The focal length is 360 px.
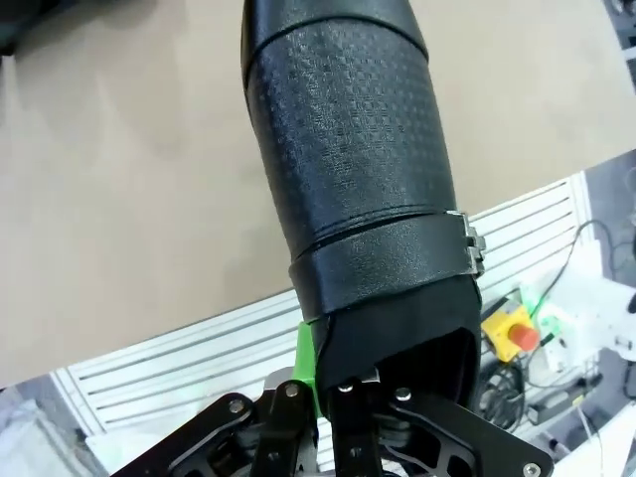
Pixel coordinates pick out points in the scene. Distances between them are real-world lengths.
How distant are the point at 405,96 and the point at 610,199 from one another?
2.128 m

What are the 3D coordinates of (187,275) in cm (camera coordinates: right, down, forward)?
(-13.5, 3.2, 35.3)

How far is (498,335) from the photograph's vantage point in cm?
52.2

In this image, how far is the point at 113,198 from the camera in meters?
0.328

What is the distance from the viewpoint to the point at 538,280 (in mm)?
585

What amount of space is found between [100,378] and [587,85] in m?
0.900

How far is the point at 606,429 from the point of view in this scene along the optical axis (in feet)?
1.963

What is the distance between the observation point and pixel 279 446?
8.3 cm

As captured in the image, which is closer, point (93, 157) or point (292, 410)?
point (292, 410)

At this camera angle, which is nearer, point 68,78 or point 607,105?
point 68,78

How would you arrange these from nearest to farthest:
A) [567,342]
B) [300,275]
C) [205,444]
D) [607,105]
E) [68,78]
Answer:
[205,444]
[300,275]
[68,78]
[607,105]
[567,342]

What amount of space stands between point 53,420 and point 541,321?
6.173 ft

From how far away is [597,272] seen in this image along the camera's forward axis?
1.942 feet

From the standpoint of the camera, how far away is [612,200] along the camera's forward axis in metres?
1.527

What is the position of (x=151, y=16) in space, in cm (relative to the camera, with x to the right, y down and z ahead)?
(-18.0, -24.4, 30.3)

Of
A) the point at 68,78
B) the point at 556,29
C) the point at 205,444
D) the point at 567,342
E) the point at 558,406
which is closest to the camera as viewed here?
the point at 205,444

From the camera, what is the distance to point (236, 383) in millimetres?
525

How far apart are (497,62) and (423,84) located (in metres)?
0.361

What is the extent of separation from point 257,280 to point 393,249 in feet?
0.919

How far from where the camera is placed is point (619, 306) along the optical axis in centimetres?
42.1

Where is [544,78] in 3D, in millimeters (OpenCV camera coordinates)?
(306, -226, 389)

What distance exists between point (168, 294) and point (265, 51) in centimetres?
30.3

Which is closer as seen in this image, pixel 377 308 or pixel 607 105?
pixel 377 308
